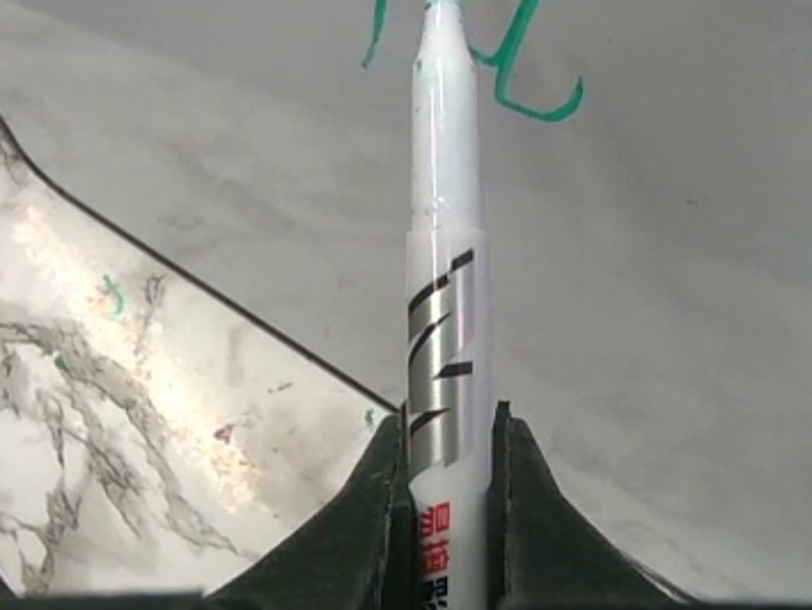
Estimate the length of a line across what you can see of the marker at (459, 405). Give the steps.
True size ≈ 1.0 cm
Endpoints: (409, 405), (494, 405)
Apparent size = 494 - 409 = 85 px
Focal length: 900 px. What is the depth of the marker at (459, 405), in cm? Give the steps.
Depth = focal length × true size / apparent size = 900 × 1.0 / 85 = 10.6 cm
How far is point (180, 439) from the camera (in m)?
0.372
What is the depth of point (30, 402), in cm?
37.7
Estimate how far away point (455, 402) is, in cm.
10.5
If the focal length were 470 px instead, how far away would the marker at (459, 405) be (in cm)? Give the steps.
Depth = focal length × true size / apparent size = 470 × 1.0 / 85 = 5.5 cm
